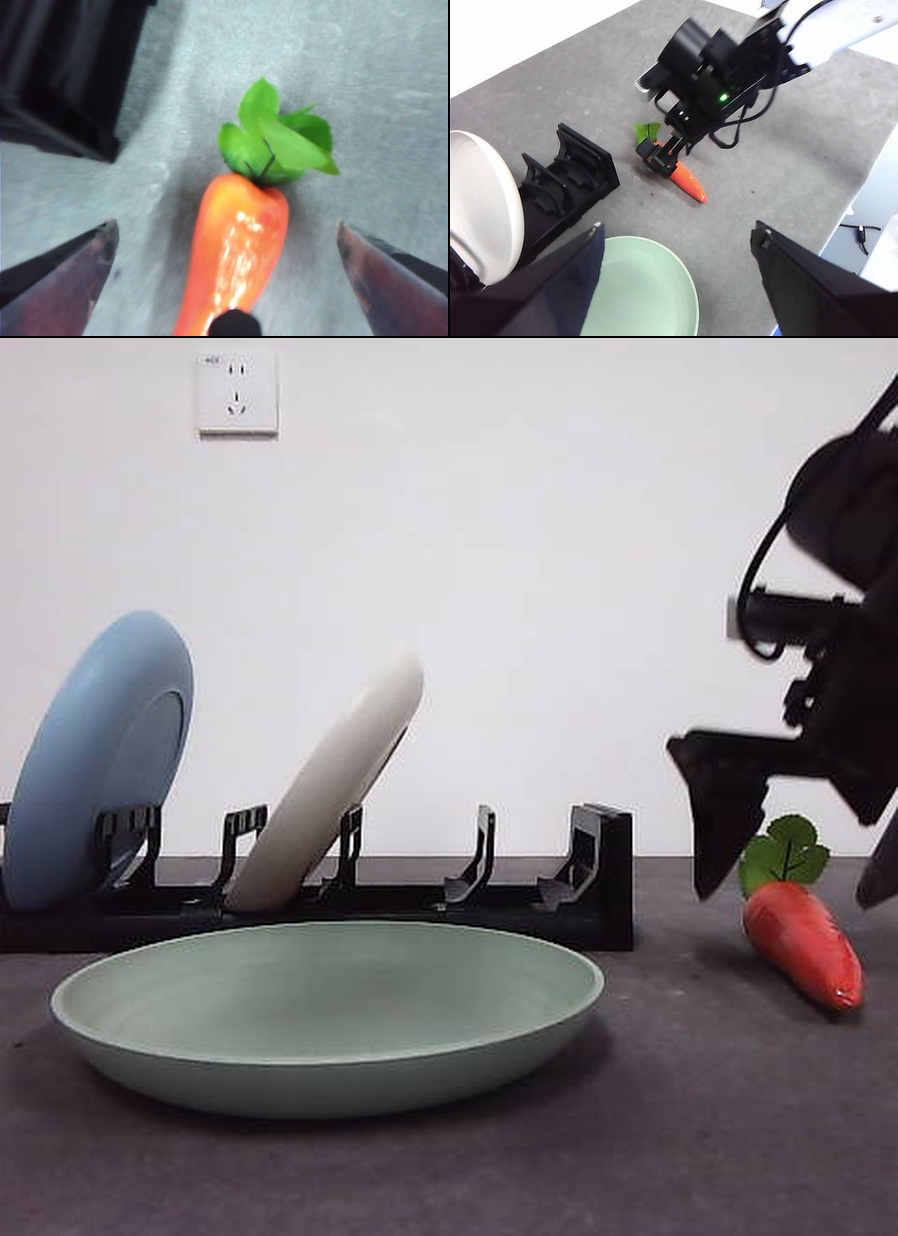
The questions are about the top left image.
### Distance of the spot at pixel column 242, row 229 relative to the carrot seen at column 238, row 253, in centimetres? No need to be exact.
1

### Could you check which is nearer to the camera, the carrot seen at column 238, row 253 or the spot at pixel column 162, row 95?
carrot seen at column 238, row 253

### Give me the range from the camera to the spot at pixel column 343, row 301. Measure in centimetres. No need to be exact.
16

